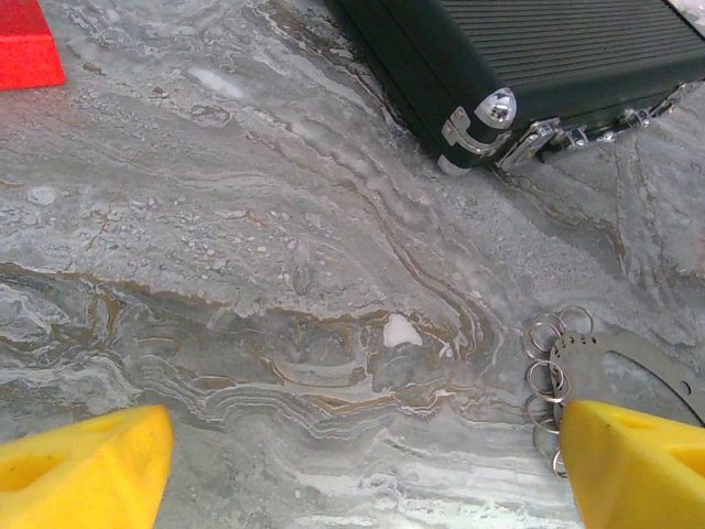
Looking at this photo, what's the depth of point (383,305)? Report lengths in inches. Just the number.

9.0

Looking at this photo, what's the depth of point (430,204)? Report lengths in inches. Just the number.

10.6

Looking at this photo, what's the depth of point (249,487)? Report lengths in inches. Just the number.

6.7

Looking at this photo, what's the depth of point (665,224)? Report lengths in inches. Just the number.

13.8

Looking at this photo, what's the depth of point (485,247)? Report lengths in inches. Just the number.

10.7

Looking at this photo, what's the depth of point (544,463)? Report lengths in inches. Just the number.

8.7

